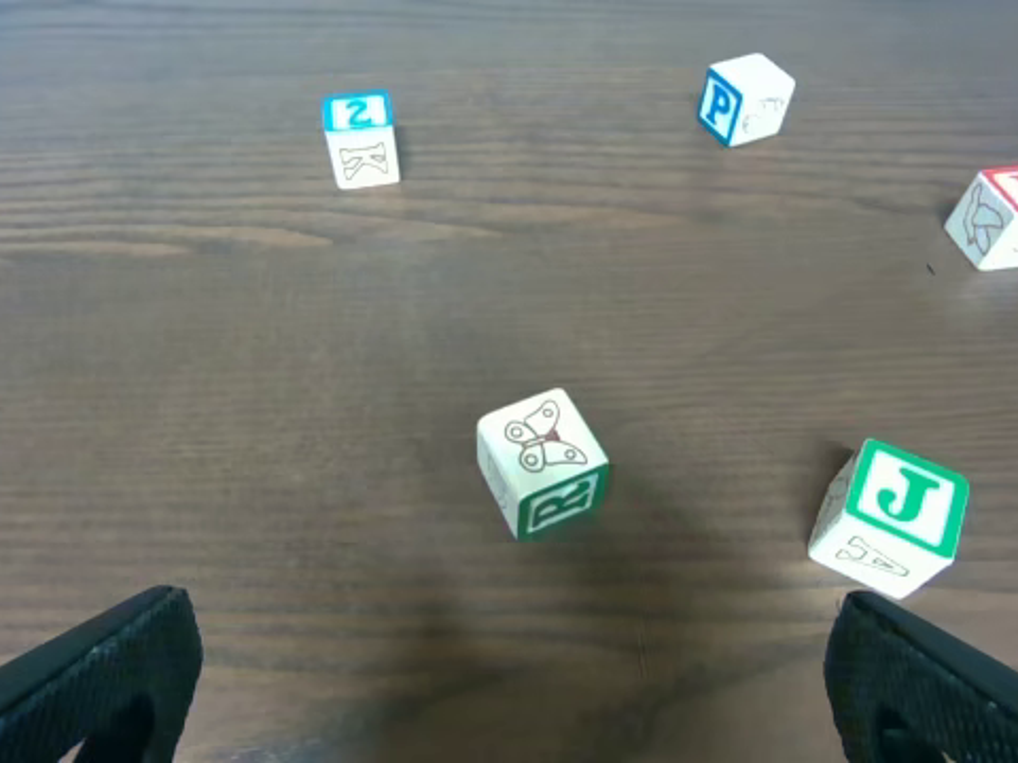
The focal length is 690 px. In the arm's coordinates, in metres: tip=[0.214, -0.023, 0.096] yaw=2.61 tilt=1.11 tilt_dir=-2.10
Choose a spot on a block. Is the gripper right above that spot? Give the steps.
Block: pixel (541, 458)
Spot straight below the gripper: (499, 760)
Offset right in the picture ≈ 0.012 m
Offset up in the picture ≈ 0.073 m
Picture right, in the arm's axes = (cos(yaw), sin(yaw)) = (cos(2.61), sin(2.61)) = (-0.862, 0.507)
Picture up, in the arm's axes = (-sin(yaw), cos(yaw)) = (-0.507, -0.862)
Move = offset right × picture right + offset up × picture up = 0.012 × (-0.862, 0.507) + 0.073 × (-0.507, -0.862) = (-0.047, -0.057) m
Goal = tip + move = (0.214, -0.023) + (-0.047, -0.057) = (0.167, -0.080) m
Length of the move = √((-0.047)² + (-0.057)²) = 0.074 m
Lined up (within 0.02 m)? 0.074 ≥ 0.02, so no
